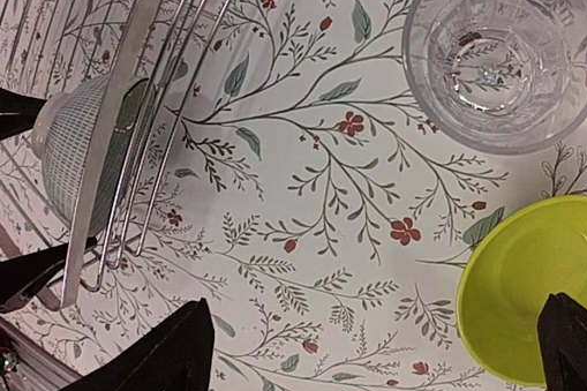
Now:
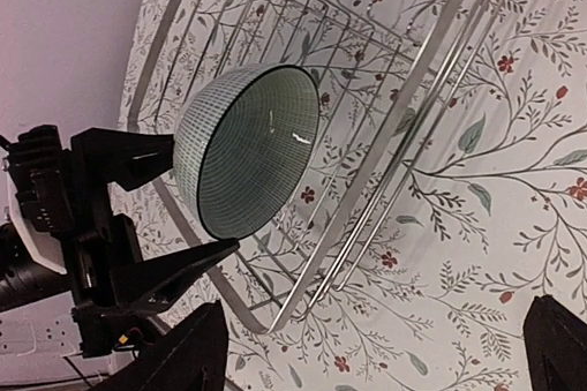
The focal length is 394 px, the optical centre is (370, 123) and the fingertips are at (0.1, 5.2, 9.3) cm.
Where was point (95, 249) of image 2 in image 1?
out of view
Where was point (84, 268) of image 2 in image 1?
out of view
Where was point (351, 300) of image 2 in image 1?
[150, 265]
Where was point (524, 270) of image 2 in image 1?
[302, 215]
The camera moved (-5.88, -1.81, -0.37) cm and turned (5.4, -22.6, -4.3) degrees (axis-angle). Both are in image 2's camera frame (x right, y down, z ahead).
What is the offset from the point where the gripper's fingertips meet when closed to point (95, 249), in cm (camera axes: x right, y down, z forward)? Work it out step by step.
In image 1: out of view, so can't triangulate
Depth by eye ≈ 18.2 cm
Right of the camera ≈ -16.0 cm
Down from the camera ≈ 7.3 cm
From the fingertips = (right, down, depth) − fingertips = (-16.0, 7.3, 18.2) − (0.1, 5.2, 9.3) = (-16.1, 2.1, 8.9) cm
Would the fingertips close on that exact spot? no
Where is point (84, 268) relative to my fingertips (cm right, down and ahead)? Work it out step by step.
In image 1: out of view, so can't triangulate
Depth by eye ≈ 17.2 cm
Right of the camera ≈ -16.2 cm
Down from the camera ≈ 8.2 cm
From the fingertips = (right, down, depth) − fingertips = (-16.2, 8.2, 17.2) − (0.1, 5.2, 9.3) = (-16.3, 3.0, 7.9) cm
Would the fingertips close on that exact spot? no
